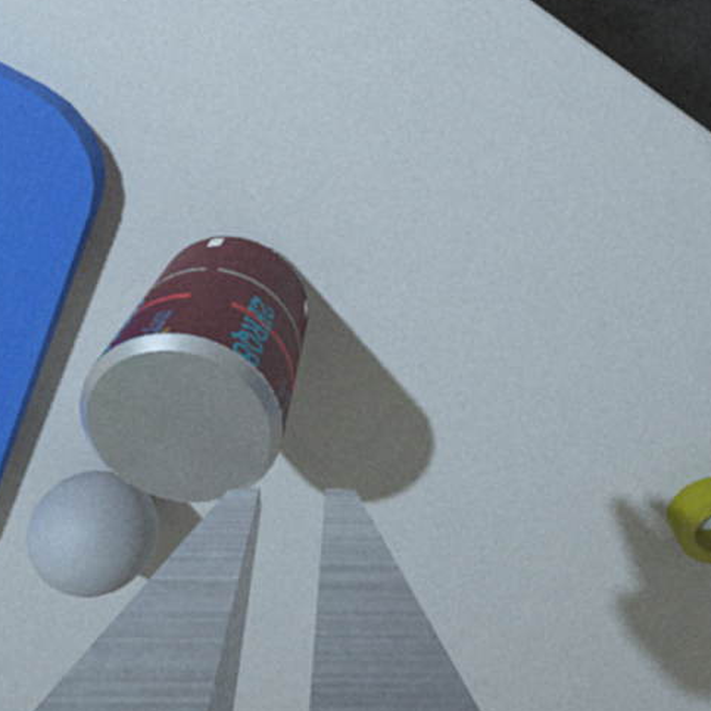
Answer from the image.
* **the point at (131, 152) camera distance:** 311 millimeters
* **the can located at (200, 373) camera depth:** 237 millimeters
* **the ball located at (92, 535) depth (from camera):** 347 millimeters
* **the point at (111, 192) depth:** 320 millimeters
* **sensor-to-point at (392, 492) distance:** 401 millimeters
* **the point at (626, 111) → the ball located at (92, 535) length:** 321 millimeters
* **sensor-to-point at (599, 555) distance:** 419 millimeters
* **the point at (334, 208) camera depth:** 320 millimeters
